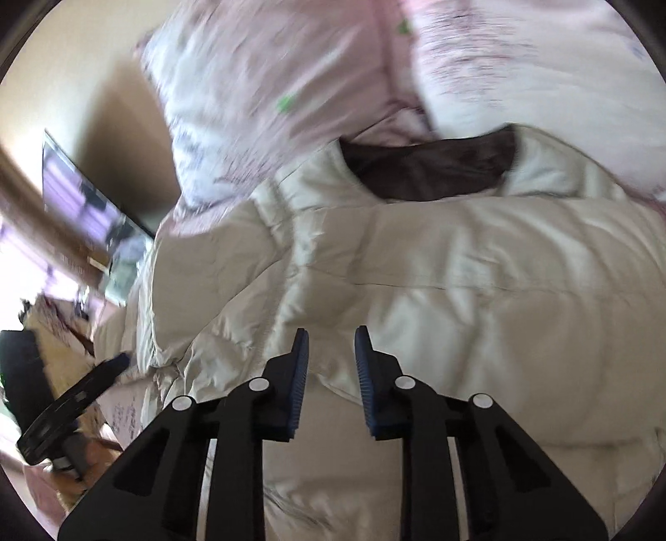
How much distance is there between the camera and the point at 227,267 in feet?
0.922

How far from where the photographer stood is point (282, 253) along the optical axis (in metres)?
0.273

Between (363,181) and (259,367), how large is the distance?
8.10 inches

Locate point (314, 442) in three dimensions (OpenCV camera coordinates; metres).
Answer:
(-0.011, 0.109, 0.137)

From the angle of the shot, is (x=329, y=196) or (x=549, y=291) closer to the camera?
(x=549, y=291)

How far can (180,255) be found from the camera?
295mm

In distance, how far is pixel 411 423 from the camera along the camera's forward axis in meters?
0.061

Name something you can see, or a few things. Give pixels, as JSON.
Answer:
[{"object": "dark screen", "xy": [92, 196]}]

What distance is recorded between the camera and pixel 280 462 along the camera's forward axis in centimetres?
13.0

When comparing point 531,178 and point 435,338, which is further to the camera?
point 531,178

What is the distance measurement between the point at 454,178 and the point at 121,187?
96.8 cm

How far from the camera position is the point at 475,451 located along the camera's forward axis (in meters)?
0.050

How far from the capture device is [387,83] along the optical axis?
0.241 m

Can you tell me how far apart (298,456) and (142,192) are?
978mm

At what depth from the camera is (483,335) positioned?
129mm

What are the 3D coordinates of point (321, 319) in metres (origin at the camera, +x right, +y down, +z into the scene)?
(-0.007, 0.036, 0.191)

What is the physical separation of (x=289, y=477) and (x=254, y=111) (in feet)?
1.196

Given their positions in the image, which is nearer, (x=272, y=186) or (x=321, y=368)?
(x=321, y=368)
